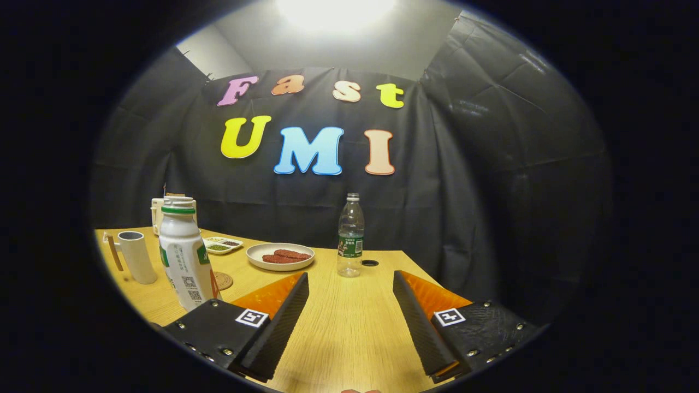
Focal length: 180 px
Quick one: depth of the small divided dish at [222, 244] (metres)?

~0.490 metres

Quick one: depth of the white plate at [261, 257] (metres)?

~0.462 metres

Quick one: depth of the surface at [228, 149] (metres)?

~0.896 metres

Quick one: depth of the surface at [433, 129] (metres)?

~0.912 metres

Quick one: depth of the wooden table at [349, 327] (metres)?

~0.198 metres

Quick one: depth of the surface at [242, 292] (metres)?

~0.248 metres

